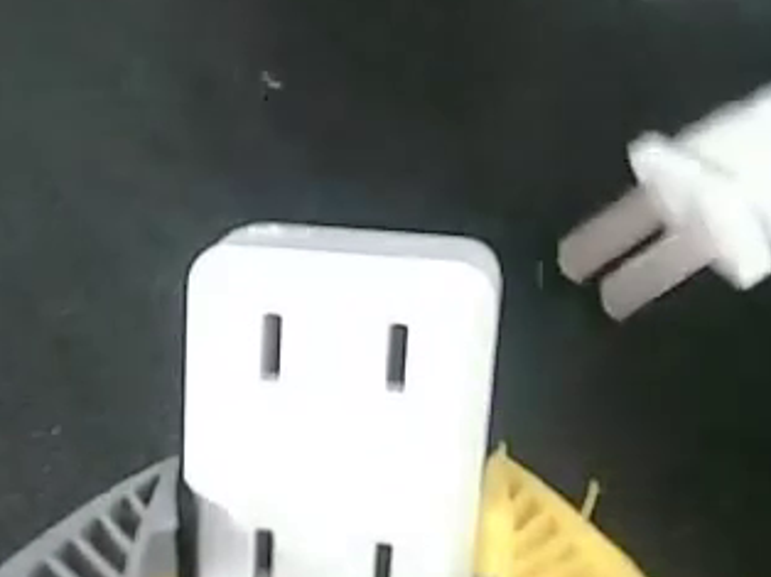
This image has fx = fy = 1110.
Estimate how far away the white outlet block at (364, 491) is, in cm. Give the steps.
Real size ≈ 3.2 cm
Endpoints: (188, 481), (477, 499)
Apparent size = sqrt((477 - 188)^2 + (499 - 481)^2) = 290 px
Depth = focal length * real size / apparent size = 1110 * 3.2 / 290 = 12.2 cm
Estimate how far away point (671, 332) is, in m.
0.153
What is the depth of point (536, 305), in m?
0.155
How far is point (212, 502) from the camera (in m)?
0.125
